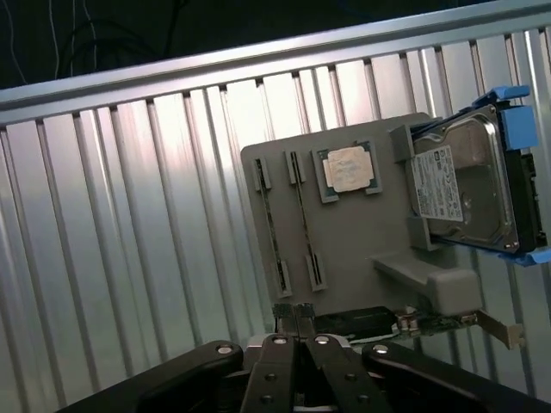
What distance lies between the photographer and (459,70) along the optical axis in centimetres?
37.0

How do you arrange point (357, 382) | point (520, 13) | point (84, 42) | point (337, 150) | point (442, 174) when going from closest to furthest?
point (357, 382)
point (442, 174)
point (337, 150)
point (520, 13)
point (84, 42)

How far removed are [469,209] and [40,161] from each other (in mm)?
417

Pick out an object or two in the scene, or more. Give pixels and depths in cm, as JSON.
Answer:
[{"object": "CPU", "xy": [348, 168], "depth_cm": 34.7}, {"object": "ram", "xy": [269, 225], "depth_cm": 35.3}, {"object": "tray", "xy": [362, 249], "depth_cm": 36.2}, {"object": "hard drive", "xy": [464, 185], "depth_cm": 25.7}]

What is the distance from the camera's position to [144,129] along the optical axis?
1.194 feet

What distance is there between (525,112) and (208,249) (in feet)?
0.971

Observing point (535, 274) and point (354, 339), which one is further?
point (535, 274)

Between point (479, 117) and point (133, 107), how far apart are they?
0.324 meters

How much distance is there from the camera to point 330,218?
360mm

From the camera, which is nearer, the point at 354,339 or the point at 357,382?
the point at 357,382

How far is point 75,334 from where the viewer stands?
0.364 m

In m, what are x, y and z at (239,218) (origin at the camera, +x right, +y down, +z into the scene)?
(-0.038, 0.008, 0.367)

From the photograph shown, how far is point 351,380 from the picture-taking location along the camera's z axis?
0.085 meters

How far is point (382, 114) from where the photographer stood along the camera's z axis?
1.204 ft

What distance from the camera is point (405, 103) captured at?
1.210 feet

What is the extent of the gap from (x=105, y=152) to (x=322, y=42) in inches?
10.35

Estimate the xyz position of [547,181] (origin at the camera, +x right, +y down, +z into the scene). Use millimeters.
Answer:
(307, -32, 377)

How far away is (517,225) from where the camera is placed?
218 millimetres
